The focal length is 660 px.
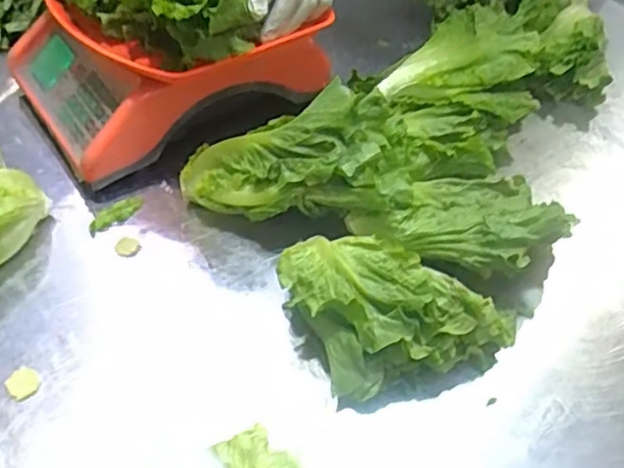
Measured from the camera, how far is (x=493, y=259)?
551mm

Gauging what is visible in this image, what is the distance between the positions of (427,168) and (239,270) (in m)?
0.209

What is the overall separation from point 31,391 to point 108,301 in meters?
0.100

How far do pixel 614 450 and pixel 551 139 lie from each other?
1.199ft

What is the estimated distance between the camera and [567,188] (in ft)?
2.232

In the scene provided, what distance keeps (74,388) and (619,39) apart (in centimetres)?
84.0

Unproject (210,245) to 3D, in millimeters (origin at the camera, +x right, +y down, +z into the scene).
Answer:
(-96, 11, 626)

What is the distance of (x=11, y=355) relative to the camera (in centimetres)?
53.8

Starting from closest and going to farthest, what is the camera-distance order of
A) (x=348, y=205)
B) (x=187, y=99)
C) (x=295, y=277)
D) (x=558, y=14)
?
(x=295, y=277)
(x=348, y=205)
(x=187, y=99)
(x=558, y=14)

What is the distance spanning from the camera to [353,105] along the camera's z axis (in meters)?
0.571

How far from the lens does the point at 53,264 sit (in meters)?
0.619

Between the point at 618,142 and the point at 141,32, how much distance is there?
52.3 centimetres

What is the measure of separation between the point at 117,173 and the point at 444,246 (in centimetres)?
33.1

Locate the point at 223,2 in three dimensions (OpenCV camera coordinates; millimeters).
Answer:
(-72, -189, 540)

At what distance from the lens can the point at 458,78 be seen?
69.1 centimetres

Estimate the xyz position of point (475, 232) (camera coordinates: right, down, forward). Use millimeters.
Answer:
(142, -1, 575)

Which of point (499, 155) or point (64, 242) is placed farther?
point (499, 155)

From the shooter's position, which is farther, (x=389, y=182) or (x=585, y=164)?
(x=585, y=164)

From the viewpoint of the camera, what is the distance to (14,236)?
0.602 m

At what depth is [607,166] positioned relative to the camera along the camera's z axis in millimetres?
706

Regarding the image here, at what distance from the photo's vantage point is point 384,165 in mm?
593

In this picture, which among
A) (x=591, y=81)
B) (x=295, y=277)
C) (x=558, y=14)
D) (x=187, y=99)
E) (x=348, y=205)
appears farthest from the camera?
(x=558, y=14)

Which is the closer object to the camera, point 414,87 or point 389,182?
point 389,182
